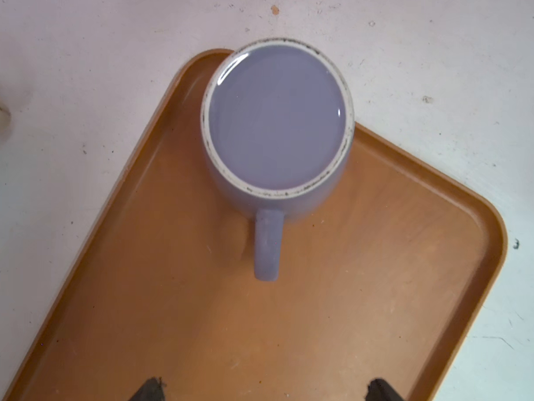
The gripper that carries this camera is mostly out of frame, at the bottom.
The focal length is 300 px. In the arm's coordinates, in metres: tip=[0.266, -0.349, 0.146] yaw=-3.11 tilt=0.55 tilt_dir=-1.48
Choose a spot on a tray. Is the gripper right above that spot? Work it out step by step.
Tray: pixel (252, 328)
Spot straight below the gripper: (270, 317)
Gap right in the picture ≈ -0.014 m
Gap up in the picture ≈ -0.008 m
Picture right, in the arm's axes = (cos(yaw), sin(yaw)) = (cos(-3.11), sin(-3.11)) = (-1.000, -0.032)
Picture up, in the arm's axes = (-sin(yaw), cos(yaw)) = (0.032, -1.000)
Move = gap right * picture right + gap up * picture up = -0.014 * (-1.000, -0.032) + (-0.008) * (0.032, -1.000) = (0.014, 0.008) m
Target = tip + move = (0.266, -0.349) + (0.014, 0.008) = (0.280, -0.341) m
Distance to move = sqrt(0.014^2 + 0.008^2) = 0.016 m
Lined up (within 0.02 m)? 0.016 < 0.02, so yes
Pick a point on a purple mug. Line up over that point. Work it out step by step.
Purple mug: pixel (277, 122)
Spot straight below the gripper: (270, 317)
Gap right in the picture ≈ 0.005 m
Gap up in the picture ≈ 0.103 m
Picture right, in the arm's axes = (cos(yaw), sin(yaw)) = (cos(-3.11), sin(-3.11)) = (-1.000, -0.032)
Picture up, in the arm's axes = (-sin(yaw), cos(yaw)) = (0.032, -1.000)
Move = gap right * picture right + gap up * picture up = 0.005 * (-1.000, -0.032) + 0.103 * (0.032, -1.000) = (-0.002, -0.103) m
Target = tip + move = (0.266, -0.349) + (-0.002, -0.103) = (0.264, -0.452) m
Distance to move = sqrt((-0.002)^2 + (-0.103)^2) = 0.103 m
Lined up already (within 0.02 m)? 0.103 >= 0.02, so no
